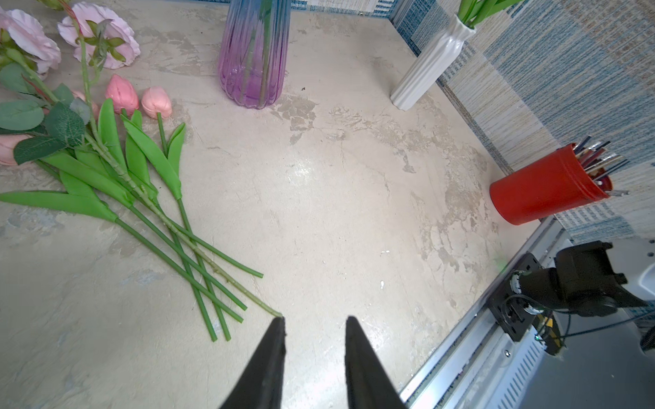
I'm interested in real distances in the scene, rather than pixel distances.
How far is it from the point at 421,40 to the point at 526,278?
701 millimetres

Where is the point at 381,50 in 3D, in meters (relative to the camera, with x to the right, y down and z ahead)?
(0.149, -0.403, 0.641)

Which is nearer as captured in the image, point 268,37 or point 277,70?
point 268,37

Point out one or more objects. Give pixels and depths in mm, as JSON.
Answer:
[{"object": "white vase", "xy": [426, 64], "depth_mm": 470}, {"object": "red cup", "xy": [541, 191], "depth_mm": 480}]

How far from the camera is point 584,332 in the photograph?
19.37 inches

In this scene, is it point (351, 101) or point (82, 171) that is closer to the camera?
point (82, 171)

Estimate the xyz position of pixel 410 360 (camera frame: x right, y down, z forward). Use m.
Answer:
(0.112, 0.198, 0.325)

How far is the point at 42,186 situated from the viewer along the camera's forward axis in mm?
237

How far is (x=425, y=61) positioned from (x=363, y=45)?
0.218m

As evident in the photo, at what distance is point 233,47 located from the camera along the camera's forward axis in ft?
1.017

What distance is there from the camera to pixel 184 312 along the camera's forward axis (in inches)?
9.65

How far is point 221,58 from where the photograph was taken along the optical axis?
331 mm

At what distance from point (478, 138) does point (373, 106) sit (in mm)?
347

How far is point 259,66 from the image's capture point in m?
0.327

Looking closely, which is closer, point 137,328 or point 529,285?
point 137,328

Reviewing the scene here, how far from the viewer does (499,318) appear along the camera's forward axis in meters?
0.412

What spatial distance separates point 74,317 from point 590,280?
63.4 centimetres

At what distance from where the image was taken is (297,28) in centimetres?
53.0
